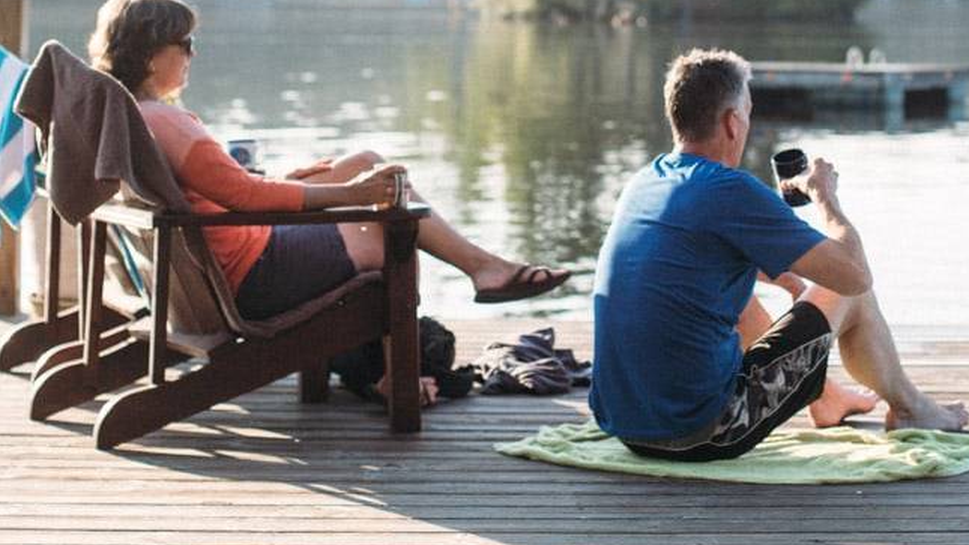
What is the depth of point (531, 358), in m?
6.041
